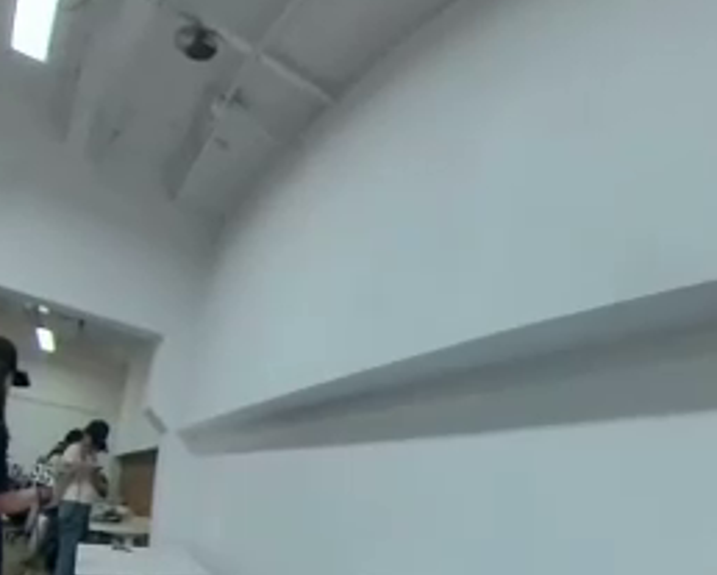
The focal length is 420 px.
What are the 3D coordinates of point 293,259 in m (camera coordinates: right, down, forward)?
(-0.265, -0.114, 1.842)

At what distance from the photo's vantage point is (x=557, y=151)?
83.1 cm

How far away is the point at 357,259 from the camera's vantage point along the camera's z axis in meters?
1.352

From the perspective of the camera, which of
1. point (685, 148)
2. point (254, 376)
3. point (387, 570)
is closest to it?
point (685, 148)

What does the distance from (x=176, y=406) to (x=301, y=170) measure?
6.152 ft

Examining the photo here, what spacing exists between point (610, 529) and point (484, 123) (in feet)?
3.379

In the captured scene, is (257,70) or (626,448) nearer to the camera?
(626,448)

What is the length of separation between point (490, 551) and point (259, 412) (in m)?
1.256

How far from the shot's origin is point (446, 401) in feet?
3.355

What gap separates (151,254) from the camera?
3.298m

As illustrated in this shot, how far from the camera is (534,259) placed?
74.8cm

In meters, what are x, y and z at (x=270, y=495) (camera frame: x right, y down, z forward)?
(-0.411, 0.836, 1.693)

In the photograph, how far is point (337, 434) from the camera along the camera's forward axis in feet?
4.589

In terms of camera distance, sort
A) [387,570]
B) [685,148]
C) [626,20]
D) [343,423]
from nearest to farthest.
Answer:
[685,148] < [626,20] < [387,570] < [343,423]

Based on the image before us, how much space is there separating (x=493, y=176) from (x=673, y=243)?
0.503 m

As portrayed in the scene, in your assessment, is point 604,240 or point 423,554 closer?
point 604,240

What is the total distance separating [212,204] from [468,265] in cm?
297.3

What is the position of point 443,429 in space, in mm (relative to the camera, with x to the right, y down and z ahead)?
(197, 349, 996)

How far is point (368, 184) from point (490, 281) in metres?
0.806

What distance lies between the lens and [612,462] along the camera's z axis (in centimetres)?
59.9

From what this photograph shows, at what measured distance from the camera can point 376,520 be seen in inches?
42.75

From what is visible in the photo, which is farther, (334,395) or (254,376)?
(254,376)

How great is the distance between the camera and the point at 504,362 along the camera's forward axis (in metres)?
0.886
